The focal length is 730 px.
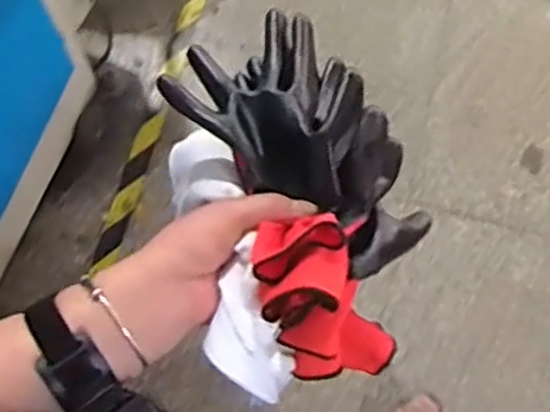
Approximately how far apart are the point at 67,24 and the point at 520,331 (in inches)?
43.38

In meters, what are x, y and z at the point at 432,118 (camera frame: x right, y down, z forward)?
(0.357, -0.199, 1.642)

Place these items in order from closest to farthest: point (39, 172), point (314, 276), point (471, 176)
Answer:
point (314, 276), point (39, 172), point (471, 176)

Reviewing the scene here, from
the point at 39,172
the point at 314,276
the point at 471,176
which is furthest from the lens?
the point at 471,176

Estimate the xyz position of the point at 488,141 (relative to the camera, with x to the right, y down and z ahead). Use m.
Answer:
(0.480, -0.144, 1.631)

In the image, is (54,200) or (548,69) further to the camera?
(548,69)

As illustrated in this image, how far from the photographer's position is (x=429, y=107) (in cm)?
164.7

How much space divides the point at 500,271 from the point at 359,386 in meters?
0.383

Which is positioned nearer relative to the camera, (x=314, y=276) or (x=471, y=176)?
(x=314, y=276)

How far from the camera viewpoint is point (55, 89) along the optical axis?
1321 mm

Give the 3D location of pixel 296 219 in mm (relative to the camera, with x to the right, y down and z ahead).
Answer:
(14, 9, 490)

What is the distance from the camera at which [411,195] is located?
5.224ft

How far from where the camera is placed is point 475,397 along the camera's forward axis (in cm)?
145.3

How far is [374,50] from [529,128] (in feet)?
1.290

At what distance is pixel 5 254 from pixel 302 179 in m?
1.064

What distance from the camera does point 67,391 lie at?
1.455ft

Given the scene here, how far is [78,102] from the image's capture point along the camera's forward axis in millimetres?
1489

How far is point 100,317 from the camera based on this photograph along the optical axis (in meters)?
0.460

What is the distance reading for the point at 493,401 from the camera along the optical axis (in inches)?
56.95

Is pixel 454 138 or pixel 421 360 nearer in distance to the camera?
pixel 421 360

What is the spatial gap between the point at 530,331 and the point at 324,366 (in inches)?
44.57

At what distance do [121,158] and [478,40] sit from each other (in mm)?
874

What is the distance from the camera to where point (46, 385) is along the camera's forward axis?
0.445 metres
